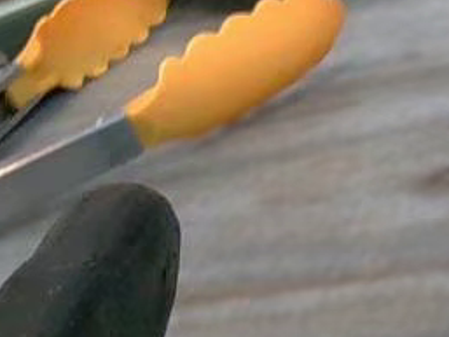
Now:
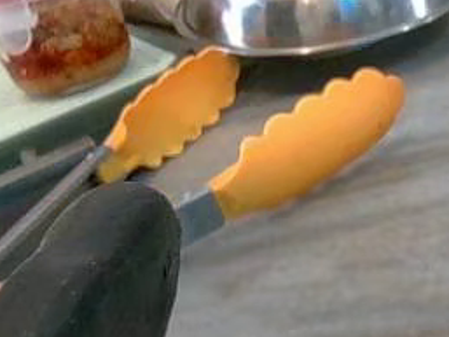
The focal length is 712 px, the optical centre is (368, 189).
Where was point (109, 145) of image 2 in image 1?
[20, 62]
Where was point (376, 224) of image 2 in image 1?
[306, 156]
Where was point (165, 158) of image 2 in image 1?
[86, 78]
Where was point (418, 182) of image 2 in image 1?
[354, 112]
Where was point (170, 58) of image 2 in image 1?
out of view
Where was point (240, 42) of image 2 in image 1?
out of view
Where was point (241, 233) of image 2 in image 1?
[162, 162]
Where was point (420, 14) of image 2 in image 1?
out of view
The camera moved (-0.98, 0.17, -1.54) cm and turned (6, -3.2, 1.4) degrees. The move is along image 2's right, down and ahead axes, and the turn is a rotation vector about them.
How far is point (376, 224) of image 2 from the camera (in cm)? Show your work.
In image 1: (306, 156)
Lens distortion: small
With the camera's turn undone = (306, 156) rotated by (-6, 3.2, -1.4) degrees = (346, 232)
Disparity in x = 346 - 376 = -30 px
Pixels from centre = 346 - 368 = -22 px
Depth = (focal length · move right - pixels from centre · move ahead) / disparity = (712 · (-0.98) - (-22) · (-1.54)) / (-30) = (-697.76 - 33.88) / (-30) = -731.64 / (-30) = 24.4 cm
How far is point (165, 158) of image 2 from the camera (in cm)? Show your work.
In image 1: (86, 78)
Lens distortion: small
With the camera's turn undone = (86, 78) rotated by (-6, 3.2, -1.4) degrees = (132, 161)
Disparity in x = 132 - 165 = -33 px
Pixels from centre = 132 - 368 = -236 px
Depth = (focal length · move right - pixels from centre · move ahead) / disparity = (712 · (-0.98) - (-236) · (-1.54)) / (-33) = (-697.76 - 363.44) / (-33) = -1061.2 / (-33) = 32.2 cm
